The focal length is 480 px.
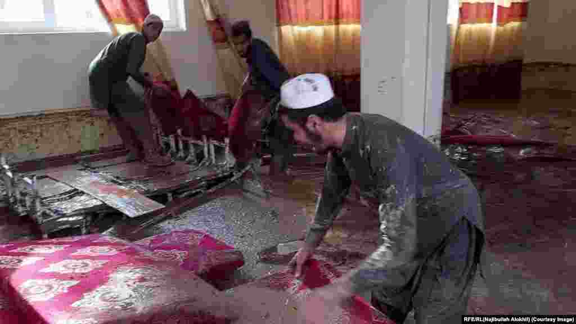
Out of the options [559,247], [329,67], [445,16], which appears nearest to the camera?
[559,247]

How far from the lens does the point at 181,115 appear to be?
5156mm

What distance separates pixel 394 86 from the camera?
12.6 ft

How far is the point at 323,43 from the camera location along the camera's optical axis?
7781 mm

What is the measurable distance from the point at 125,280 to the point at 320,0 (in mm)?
6592

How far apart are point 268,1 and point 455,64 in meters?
4.18

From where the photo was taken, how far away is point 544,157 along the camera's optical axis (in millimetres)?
5195

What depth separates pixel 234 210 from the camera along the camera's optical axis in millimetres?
3953

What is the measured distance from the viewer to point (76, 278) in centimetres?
183

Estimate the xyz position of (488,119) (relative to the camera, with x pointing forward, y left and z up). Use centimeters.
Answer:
(764, -321, 68)

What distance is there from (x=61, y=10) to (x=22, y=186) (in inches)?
102

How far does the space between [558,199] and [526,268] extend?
144 cm

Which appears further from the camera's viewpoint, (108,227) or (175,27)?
(175,27)

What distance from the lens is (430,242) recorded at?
1672 mm

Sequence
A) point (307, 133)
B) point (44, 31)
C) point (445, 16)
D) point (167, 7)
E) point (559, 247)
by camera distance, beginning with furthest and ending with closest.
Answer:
point (167, 7), point (44, 31), point (445, 16), point (559, 247), point (307, 133)

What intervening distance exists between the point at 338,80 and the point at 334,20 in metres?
0.96

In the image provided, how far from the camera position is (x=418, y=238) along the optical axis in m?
1.69

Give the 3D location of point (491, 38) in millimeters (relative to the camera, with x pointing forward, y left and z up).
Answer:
(9523, -4051, 2460)

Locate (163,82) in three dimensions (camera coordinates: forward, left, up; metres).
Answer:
(6.07, 1.58, 1.00)

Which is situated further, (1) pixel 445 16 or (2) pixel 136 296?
(1) pixel 445 16

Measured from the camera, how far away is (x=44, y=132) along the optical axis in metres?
5.46

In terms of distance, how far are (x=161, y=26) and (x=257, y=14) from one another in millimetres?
2594

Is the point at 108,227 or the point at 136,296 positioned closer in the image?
the point at 136,296
